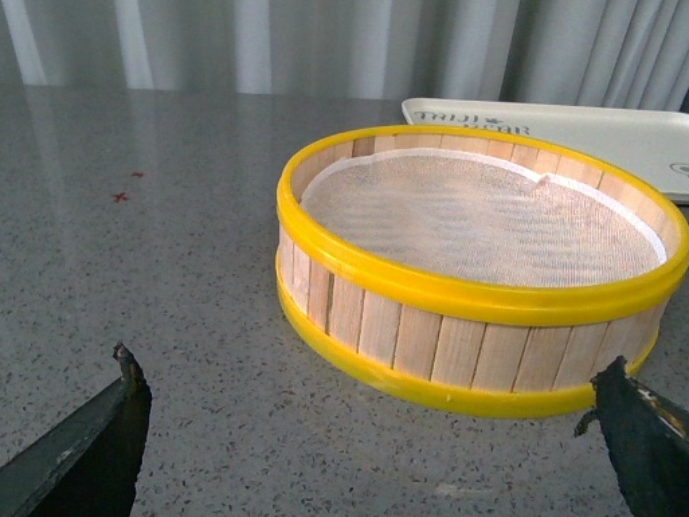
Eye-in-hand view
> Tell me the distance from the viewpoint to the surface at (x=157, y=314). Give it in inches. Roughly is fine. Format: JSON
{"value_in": 11}
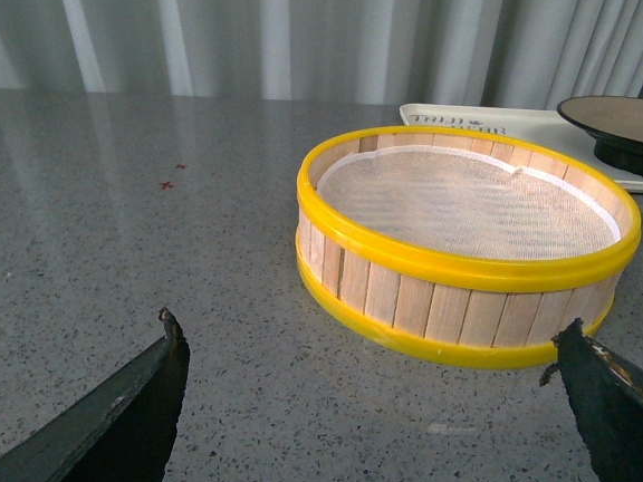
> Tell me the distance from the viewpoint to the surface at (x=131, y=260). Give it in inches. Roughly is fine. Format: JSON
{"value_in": 12}
